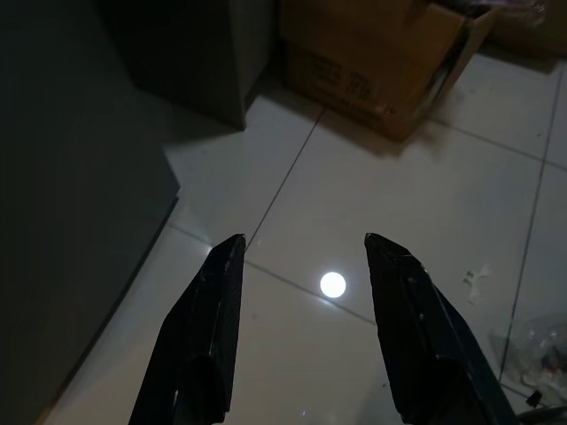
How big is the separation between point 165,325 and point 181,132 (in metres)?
0.878

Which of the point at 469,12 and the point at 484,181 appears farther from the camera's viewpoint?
the point at 484,181

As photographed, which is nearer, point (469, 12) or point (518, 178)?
point (469, 12)

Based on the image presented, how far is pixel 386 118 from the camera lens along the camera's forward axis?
854mm

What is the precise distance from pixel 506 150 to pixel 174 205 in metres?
0.823

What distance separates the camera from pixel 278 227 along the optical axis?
0.813 m

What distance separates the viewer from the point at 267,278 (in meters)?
0.764

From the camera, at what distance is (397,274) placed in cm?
8.6

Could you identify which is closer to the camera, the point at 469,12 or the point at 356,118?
the point at 469,12

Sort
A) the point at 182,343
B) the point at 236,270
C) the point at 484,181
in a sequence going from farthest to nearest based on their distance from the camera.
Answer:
the point at 484,181 → the point at 236,270 → the point at 182,343

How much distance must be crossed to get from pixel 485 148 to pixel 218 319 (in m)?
0.998

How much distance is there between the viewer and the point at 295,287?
0.757 metres

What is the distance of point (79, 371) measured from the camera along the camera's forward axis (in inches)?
26.25

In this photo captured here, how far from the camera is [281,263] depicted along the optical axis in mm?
778

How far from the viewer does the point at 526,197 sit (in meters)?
0.863

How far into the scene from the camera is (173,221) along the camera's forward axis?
80.9 centimetres

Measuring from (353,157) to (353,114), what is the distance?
4.39 inches

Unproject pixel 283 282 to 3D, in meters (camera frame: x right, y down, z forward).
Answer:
(-0.002, 0.153, 0.759)

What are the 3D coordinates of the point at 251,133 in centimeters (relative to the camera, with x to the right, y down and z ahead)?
(-8.2, -18.9, 90.4)

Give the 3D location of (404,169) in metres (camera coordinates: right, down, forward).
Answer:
(0.291, -0.096, 0.877)

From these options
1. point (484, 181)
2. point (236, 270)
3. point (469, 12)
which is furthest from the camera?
point (484, 181)

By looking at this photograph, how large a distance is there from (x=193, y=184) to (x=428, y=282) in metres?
0.803

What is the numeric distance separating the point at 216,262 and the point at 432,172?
877 mm
